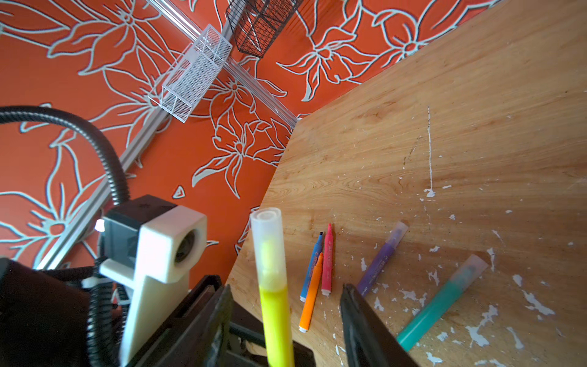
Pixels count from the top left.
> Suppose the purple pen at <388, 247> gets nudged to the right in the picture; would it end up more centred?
no
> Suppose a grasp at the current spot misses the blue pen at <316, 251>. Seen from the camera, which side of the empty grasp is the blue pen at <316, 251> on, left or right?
right
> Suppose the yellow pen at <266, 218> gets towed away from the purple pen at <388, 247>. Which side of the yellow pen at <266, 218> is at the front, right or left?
left
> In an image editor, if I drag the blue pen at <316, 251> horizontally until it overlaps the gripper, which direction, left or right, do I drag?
left
